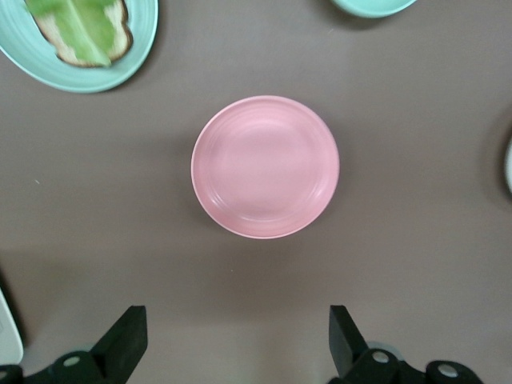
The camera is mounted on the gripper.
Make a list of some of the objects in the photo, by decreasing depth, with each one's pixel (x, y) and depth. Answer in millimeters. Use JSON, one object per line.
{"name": "pink plate", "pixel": [263, 166], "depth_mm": 433}
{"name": "turquoise plate", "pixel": [21, 40], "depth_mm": 363}
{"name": "bread slice", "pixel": [117, 13], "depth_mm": 357}
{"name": "green lettuce leaf", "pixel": [84, 26], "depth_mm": 336}

